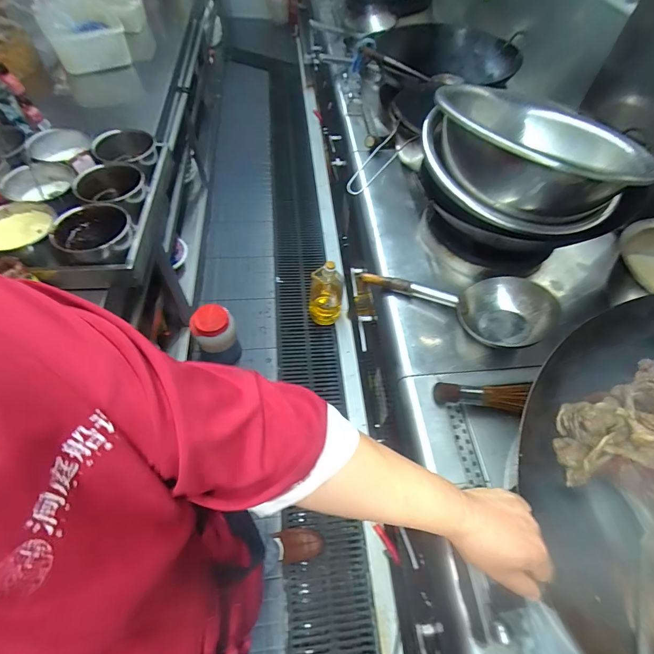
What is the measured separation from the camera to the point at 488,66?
62.43 inches

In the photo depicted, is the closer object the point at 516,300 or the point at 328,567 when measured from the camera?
the point at 516,300

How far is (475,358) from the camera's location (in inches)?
30.95

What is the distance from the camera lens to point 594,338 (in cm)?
62.6

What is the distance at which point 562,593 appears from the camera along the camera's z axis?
1.690ft

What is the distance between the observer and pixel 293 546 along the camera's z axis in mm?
1210

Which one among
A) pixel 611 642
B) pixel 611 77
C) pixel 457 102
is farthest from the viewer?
pixel 611 77

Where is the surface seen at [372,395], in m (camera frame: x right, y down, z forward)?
(0.150, 0.222, 1.151)

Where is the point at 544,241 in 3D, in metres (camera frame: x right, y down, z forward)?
(0.455, -0.178, 0.736)

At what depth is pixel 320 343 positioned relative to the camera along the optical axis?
1749 millimetres

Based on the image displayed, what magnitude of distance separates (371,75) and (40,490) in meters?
1.945

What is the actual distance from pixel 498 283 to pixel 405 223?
0.358 meters

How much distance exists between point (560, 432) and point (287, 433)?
528mm

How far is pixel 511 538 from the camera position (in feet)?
1.175

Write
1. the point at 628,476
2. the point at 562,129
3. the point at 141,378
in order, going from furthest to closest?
the point at 562,129 → the point at 628,476 → the point at 141,378

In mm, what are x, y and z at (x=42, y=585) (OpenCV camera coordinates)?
(-135, 123, 170)

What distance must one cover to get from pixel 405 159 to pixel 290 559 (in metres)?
1.387

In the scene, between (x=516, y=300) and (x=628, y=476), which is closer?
(x=628, y=476)

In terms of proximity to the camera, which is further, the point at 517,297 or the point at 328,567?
the point at 328,567

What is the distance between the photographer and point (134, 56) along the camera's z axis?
1.694 m

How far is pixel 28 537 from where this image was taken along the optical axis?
0.549 feet

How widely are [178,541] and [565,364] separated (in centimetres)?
64.9

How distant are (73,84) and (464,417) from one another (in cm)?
223.9
